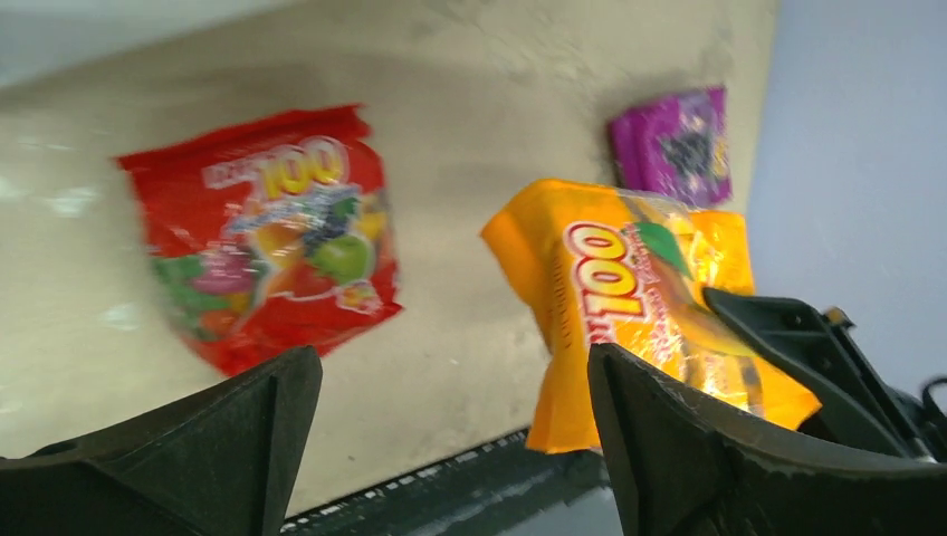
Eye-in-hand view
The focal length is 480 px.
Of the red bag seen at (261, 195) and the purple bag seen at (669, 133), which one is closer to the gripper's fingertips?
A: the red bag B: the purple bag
A
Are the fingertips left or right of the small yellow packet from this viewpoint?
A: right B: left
B
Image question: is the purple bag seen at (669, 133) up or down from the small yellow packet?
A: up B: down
A
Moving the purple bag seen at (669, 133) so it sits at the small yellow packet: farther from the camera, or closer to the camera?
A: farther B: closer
B
